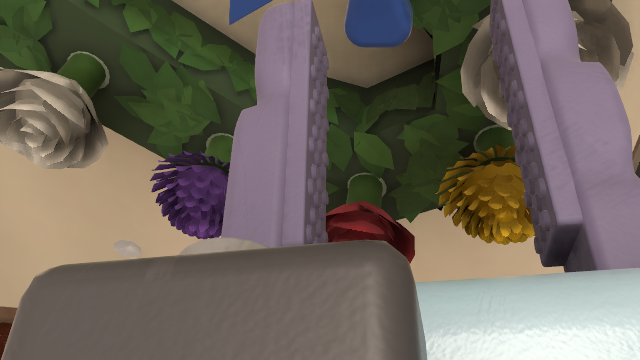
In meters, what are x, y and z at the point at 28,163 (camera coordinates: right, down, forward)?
(-0.208, -0.012, 0.384)

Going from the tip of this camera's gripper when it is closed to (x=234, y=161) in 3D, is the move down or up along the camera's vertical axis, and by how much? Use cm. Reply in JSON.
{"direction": "down", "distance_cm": 3.0}

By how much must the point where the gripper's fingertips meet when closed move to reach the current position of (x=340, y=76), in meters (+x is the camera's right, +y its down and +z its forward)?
(0.011, -0.024, 0.179)

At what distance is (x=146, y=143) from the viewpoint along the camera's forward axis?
0.947 ft

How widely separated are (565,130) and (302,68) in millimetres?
46

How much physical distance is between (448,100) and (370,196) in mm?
62

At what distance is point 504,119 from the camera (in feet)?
0.614

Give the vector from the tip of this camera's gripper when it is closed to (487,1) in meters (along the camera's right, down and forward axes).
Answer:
(0.063, -0.035, 0.090)

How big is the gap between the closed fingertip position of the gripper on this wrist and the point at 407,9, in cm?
6.8

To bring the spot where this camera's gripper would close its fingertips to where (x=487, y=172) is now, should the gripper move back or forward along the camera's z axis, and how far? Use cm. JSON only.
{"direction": "forward", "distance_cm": 10.5}

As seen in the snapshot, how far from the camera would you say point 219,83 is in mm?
262

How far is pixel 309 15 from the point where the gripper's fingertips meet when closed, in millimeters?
10

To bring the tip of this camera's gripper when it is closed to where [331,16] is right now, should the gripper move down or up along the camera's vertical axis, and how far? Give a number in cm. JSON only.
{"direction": "up", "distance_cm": 4.9}

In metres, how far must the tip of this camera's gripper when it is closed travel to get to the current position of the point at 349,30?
0.066

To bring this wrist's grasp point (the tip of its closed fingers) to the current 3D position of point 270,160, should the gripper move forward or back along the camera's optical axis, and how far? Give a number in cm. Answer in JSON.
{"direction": "back", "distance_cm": 2.7}

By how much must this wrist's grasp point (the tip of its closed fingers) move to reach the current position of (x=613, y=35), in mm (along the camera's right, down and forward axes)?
(93, -13, 56)

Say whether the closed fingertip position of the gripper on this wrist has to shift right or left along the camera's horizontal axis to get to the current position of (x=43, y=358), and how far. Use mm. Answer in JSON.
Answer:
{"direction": "left", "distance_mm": 21}

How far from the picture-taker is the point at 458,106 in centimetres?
24.1

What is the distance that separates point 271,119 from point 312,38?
22 mm

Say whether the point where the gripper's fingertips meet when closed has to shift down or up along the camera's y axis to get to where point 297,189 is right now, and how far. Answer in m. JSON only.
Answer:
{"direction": "down", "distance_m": 0.034}
